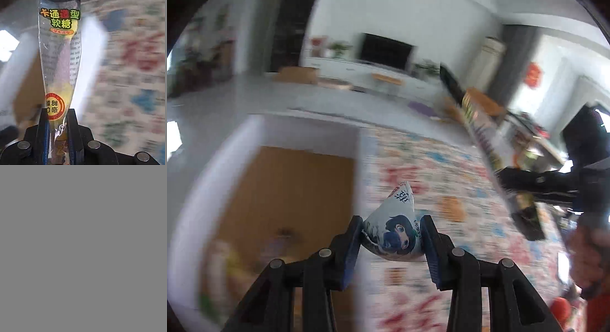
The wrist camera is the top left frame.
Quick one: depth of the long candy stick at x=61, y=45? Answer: It's about 4.1 in away.
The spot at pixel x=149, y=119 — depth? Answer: Close to 11.4 in.
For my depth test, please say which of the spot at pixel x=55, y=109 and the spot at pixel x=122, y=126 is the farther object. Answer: That would be the spot at pixel x=122, y=126.
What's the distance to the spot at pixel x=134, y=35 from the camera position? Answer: Roughly 15.9 in.
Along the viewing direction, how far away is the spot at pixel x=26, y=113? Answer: It's about 18.9 in away.
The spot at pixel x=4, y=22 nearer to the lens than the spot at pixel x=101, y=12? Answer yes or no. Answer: no
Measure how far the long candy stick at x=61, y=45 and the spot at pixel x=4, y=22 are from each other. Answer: approx 147.8 in
